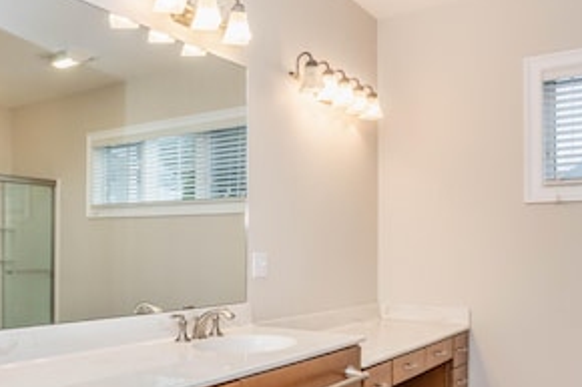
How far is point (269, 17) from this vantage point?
2845 millimetres

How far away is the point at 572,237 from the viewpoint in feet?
11.2

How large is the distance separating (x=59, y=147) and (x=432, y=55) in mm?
2628

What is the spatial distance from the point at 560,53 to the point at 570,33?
0.36ft

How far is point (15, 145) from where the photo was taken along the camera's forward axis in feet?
5.42

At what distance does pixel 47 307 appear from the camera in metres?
1.67

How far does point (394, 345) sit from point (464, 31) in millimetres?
1967

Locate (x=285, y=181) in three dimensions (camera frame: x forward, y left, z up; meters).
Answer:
(2.88, 0.05, 0.05)

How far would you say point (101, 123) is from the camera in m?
1.96

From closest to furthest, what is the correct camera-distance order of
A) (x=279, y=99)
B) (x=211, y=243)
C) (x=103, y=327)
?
(x=103, y=327) < (x=211, y=243) < (x=279, y=99)

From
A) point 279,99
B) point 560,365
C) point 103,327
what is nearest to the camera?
point 103,327

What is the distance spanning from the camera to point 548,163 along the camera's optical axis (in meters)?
3.53

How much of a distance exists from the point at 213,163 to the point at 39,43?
3.04 feet

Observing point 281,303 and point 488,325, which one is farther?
point 488,325

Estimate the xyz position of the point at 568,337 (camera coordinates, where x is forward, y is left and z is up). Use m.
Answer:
(3.40, -1.40, -0.78)

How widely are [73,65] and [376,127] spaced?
7.79 ft

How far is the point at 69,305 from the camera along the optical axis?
1756 millimetres

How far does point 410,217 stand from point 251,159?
1492mm

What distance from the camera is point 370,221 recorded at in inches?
148

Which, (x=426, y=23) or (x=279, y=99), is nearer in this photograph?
(x=279, y=99)

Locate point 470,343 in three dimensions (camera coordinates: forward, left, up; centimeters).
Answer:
(358, -98, -88)

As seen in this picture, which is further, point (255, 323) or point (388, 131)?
point (388, 131)

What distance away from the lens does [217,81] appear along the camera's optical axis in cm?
248
